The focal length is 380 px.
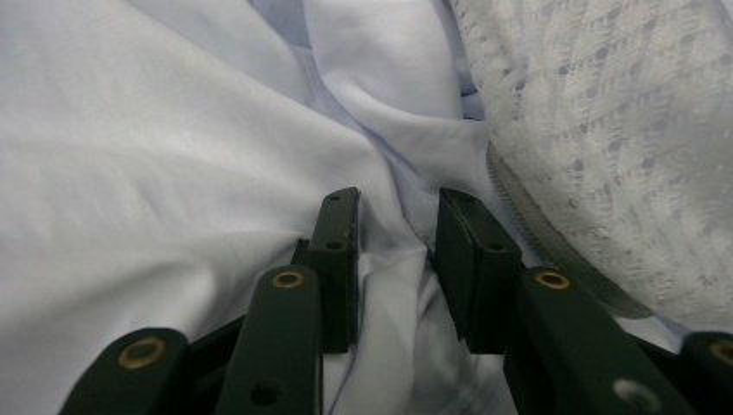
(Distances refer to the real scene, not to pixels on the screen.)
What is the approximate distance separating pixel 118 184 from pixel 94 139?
1.9 centimetres

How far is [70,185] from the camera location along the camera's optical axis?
0.440ft

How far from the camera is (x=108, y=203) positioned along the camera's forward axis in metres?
0.14

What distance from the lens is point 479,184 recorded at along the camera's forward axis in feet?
0.39

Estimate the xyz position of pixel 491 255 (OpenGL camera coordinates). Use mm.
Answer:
(26, -10, -76)

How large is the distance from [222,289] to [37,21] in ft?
0.38

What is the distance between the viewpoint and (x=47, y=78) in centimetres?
13.6

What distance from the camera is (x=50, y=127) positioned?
0.454 ft

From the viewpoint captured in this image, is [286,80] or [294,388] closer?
[294,388]

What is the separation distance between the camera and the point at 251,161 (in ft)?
0.45

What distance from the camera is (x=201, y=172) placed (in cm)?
14.0

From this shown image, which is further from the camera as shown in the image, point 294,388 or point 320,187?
point 320,187

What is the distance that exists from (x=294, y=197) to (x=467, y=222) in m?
0.07

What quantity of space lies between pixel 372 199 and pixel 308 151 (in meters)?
0.03

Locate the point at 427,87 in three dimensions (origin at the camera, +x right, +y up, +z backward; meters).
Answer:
(0.018, 0.036, -0.112)

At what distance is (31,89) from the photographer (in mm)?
136
